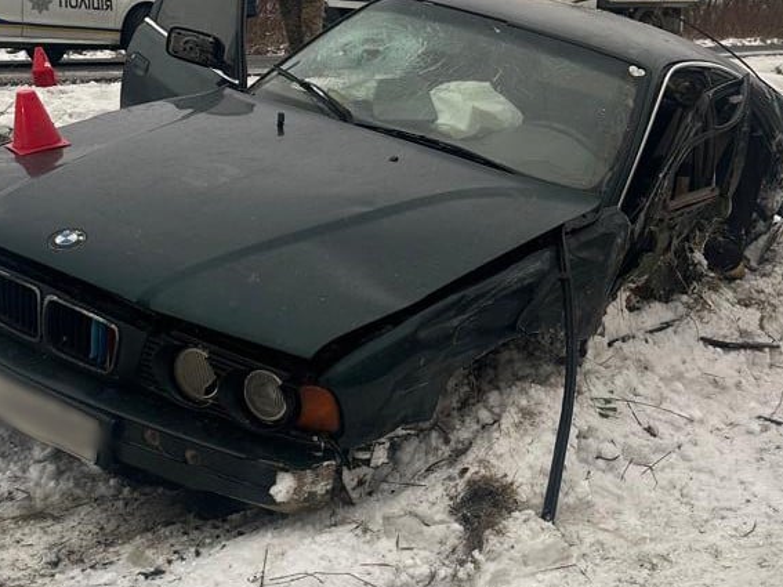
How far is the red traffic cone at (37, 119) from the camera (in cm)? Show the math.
Edges: (29, 87), (29, 157)
Actual size ≈ 25.0 cm
Apparent size = 157 - 87 = 70 px
Focal length ≈ 1150 px
Depth = focal length * actual size / apparent size = 1150 * 25.0 / 70 = 410.7 cm
